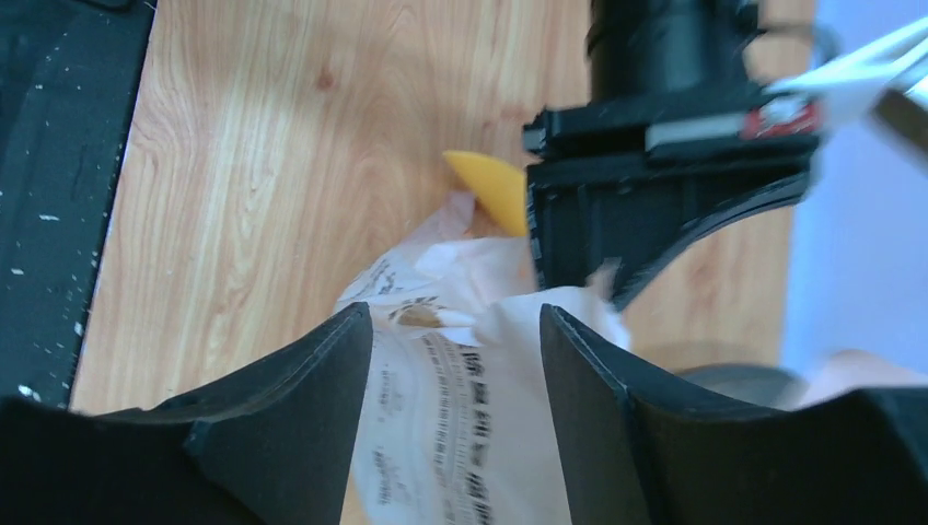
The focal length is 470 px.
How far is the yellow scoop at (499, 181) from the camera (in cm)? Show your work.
Physical size ≈ 4.1 cm
Opposite edges: (477, 200), (516, 168)
Size in the image = √((516 − 477)² + (200 − 168)²) = 50 px
Depth = focal length × physical size ÷ size in the image = 470 × 4.1 ÷ 50 = 38.5 cm
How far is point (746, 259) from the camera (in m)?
0.56
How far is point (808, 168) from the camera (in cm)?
15.0
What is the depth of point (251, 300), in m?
0.34
